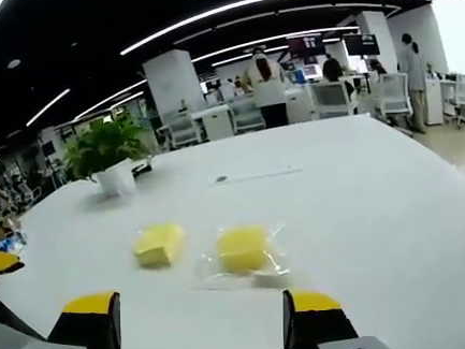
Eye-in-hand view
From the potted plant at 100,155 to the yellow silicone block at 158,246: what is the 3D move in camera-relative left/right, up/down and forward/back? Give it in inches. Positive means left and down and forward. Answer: [-12.0, +9.7, -15.3]
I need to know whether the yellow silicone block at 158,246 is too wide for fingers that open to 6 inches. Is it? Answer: No
